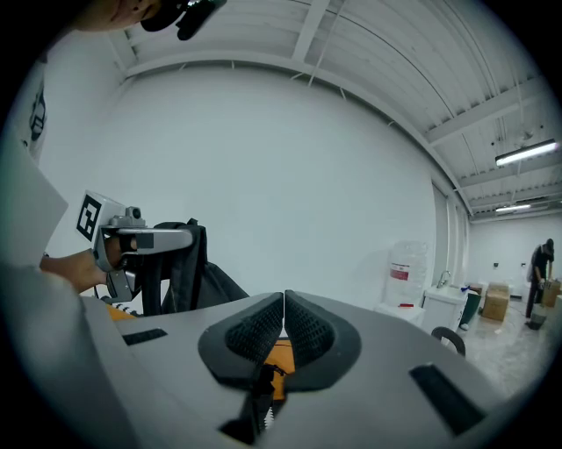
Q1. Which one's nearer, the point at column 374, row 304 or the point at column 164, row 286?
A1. The point at column 164, row 286.

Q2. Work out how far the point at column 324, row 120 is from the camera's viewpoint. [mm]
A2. 935 millimeters.

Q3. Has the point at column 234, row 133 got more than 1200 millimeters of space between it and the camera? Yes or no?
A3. No.

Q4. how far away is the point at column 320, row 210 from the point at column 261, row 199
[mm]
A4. 372 millimeters.

